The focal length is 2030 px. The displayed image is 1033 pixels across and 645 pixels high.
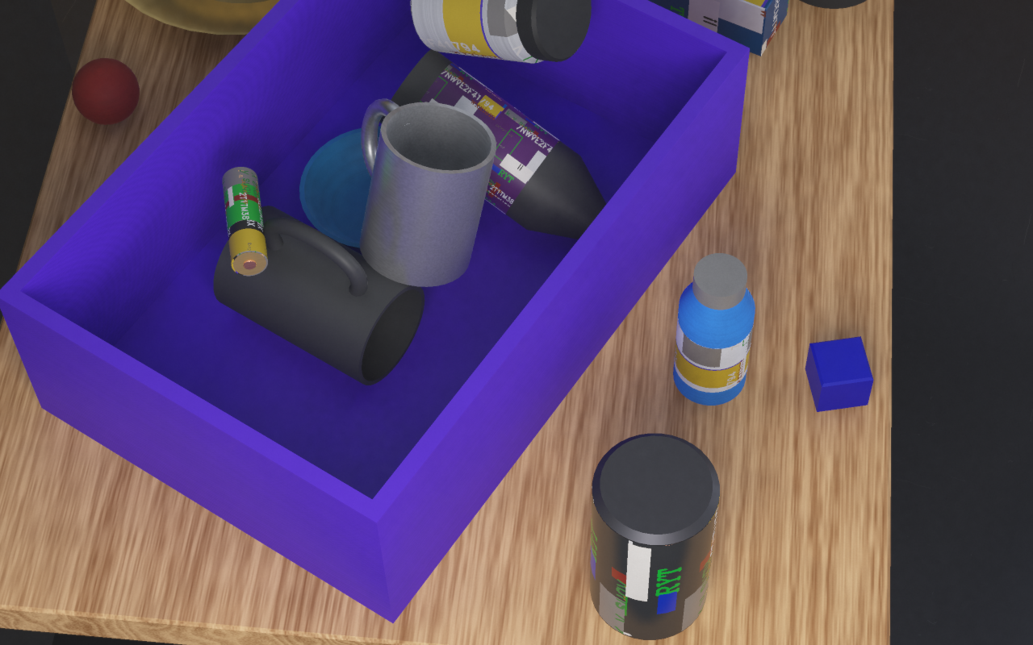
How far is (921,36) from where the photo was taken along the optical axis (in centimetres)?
236.6

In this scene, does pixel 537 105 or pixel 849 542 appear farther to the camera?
pixel 537 105

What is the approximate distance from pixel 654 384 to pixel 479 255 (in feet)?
0.466

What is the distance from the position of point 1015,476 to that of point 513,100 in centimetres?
91.3

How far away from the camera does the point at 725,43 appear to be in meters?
1.211

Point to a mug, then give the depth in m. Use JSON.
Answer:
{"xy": [324, 299], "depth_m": 1.180}

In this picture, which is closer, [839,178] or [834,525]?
[834,525]

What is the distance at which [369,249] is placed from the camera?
1.189 metres

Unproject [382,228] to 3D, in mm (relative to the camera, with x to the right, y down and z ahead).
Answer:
(-77, -54, 1171)

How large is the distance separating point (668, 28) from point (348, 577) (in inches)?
15.02

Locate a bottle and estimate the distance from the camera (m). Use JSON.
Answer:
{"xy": [714, 331], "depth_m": 1.148}

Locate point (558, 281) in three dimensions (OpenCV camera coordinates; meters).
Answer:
(0.023, -0.022, 1.118)

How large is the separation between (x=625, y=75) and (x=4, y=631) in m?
0.862

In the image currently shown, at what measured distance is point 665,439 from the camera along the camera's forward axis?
3.472ft

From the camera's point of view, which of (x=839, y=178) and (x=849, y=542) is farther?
(x=839, y=178)

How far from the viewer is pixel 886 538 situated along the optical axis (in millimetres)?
1160

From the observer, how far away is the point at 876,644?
1.124 meters

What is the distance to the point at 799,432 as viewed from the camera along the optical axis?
1200mm

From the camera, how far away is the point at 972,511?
2.020 metres
